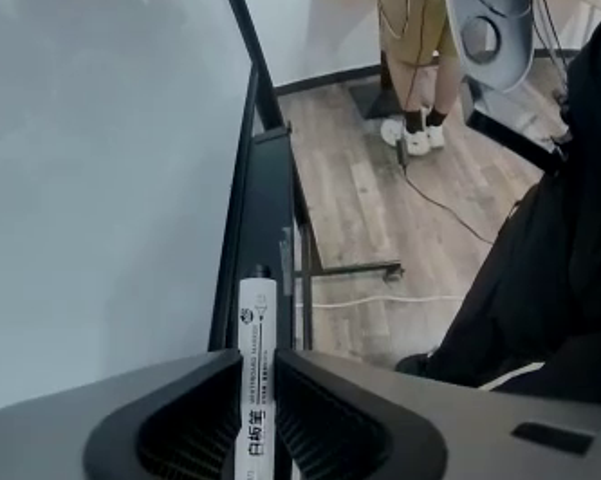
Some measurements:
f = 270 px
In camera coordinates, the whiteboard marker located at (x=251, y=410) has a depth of 0.11 m.
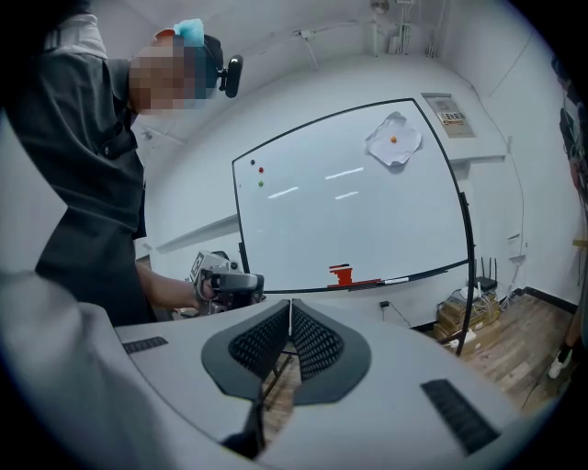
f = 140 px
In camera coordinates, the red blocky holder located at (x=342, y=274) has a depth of 0.63 m.
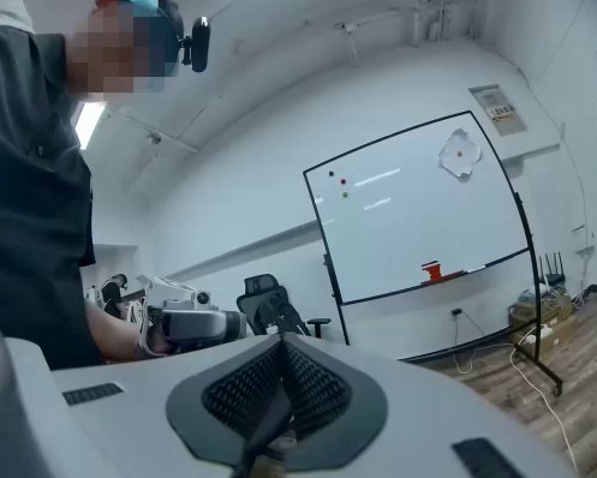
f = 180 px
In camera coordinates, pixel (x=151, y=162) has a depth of 2.04 m.
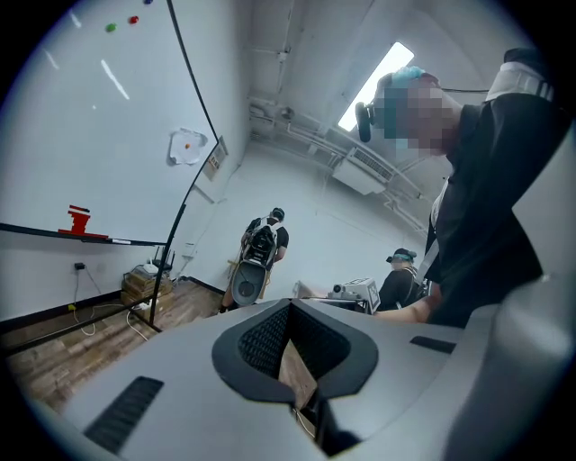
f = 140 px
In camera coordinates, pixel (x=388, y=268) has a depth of 2.72 m.
